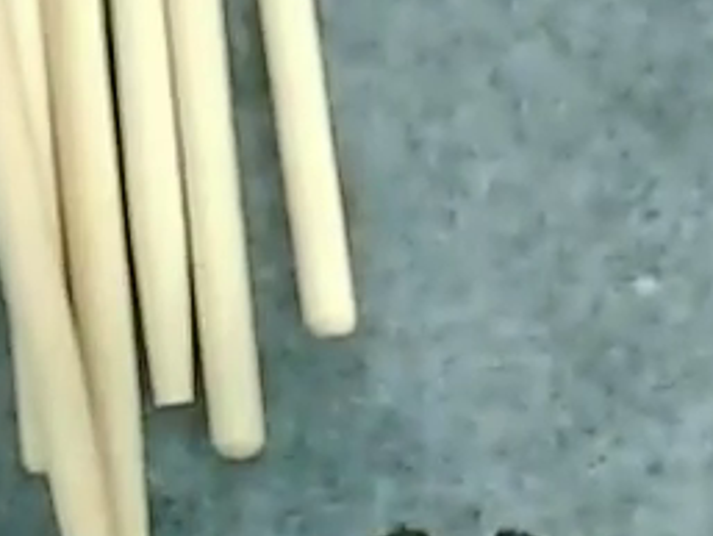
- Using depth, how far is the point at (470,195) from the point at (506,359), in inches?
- 0.7 in
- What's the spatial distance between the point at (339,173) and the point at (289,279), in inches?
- 0.5 in
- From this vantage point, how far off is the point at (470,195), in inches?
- 5.4 in
